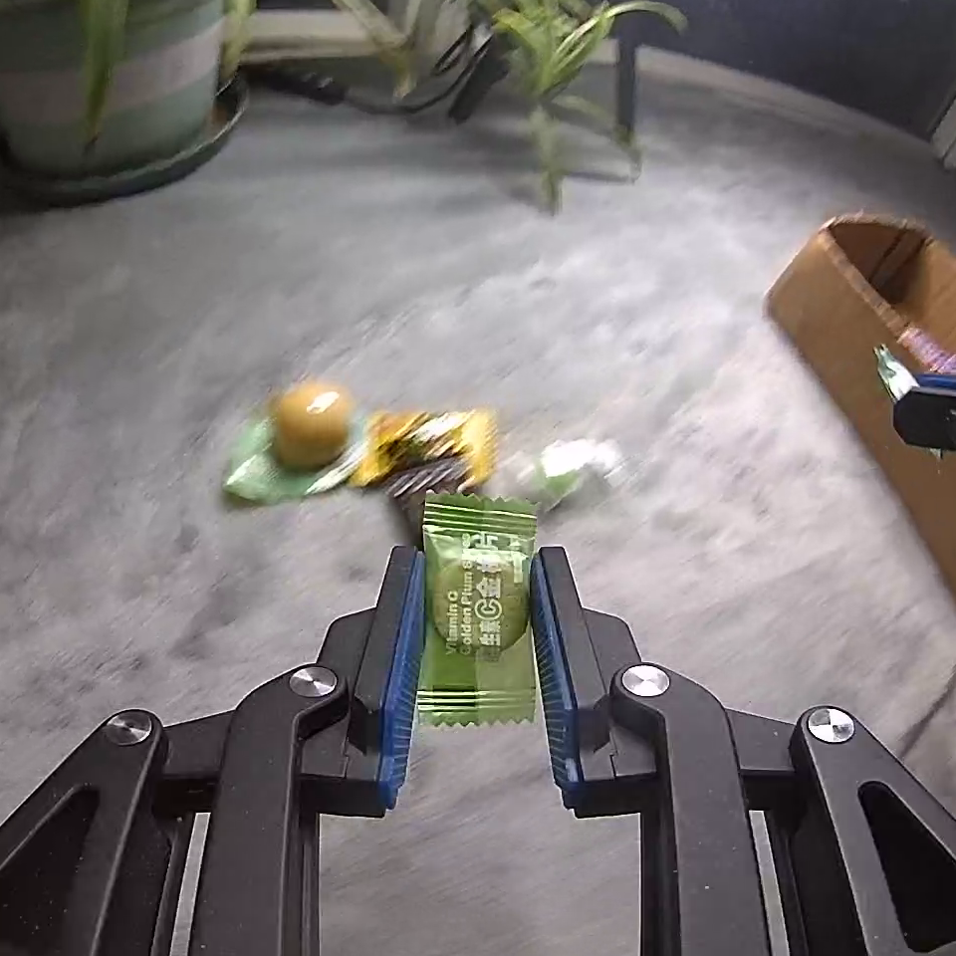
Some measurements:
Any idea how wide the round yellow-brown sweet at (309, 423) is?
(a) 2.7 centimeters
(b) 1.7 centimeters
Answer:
a
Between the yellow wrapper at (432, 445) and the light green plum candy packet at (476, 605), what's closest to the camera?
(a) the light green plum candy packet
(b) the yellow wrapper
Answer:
a
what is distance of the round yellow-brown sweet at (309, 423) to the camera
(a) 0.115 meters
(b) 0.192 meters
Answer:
b
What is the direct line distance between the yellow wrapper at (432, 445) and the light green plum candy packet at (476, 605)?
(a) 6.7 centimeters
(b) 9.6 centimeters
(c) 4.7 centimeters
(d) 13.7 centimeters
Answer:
b
